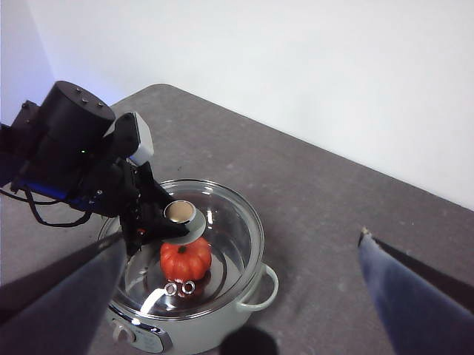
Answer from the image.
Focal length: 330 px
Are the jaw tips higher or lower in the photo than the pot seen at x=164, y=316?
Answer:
Higher.
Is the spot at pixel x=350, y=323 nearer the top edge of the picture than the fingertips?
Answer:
No.
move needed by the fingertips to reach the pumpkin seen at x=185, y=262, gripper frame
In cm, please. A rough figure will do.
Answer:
Left by 8 cm, down by 22 cm and forward by 30 cm.
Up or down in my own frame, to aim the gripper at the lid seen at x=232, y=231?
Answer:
Down.
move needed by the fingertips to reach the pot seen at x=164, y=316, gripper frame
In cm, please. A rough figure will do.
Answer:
Left by 9 cm, down by 23 cm and forward by 20 cm.
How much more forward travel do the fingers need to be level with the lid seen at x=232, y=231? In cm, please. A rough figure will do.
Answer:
Roughly 37 cm.
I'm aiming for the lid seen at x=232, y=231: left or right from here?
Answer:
Left.
